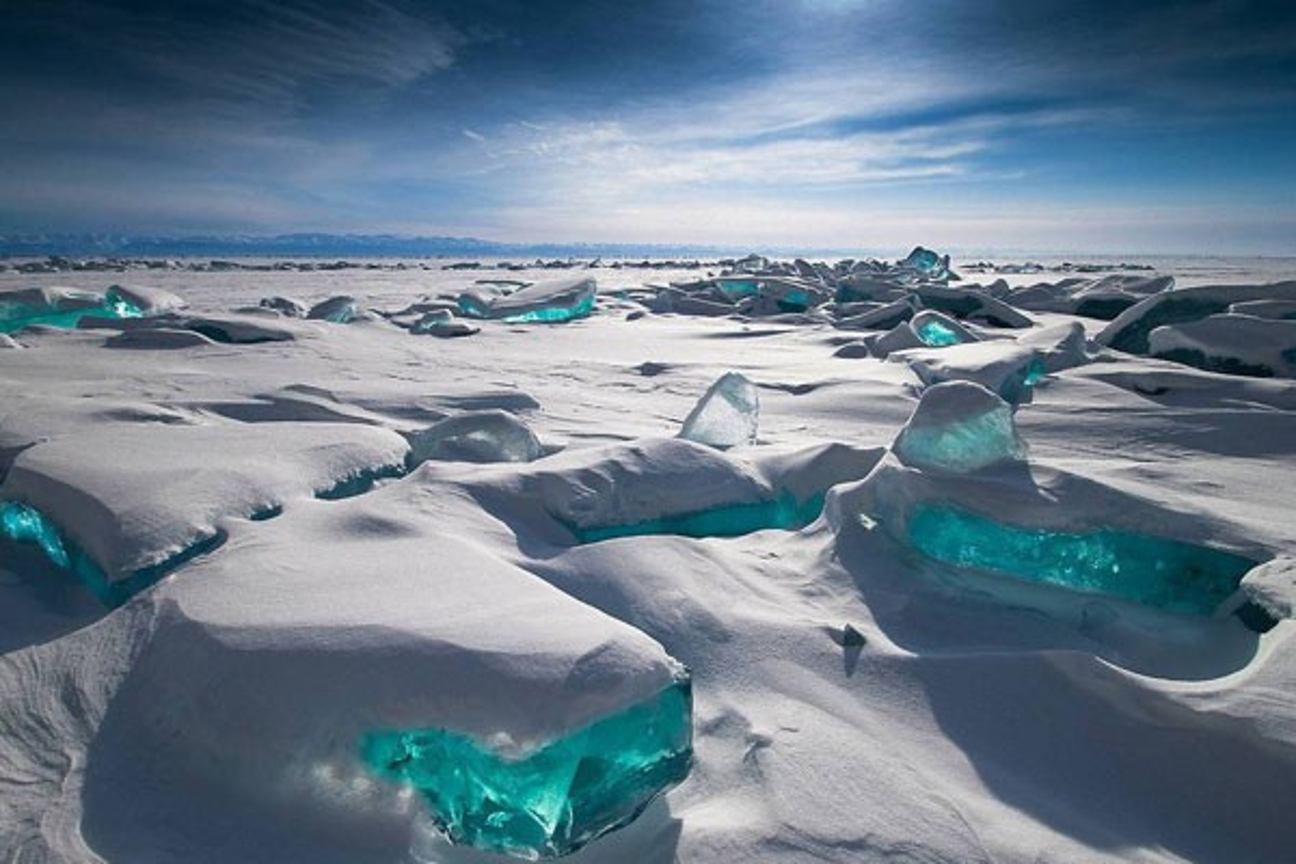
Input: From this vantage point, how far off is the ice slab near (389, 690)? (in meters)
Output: 1.34 metres
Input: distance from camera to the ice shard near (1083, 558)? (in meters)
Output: 2.00 metres
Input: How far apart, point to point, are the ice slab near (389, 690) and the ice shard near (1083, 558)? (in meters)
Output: 1.57 metres
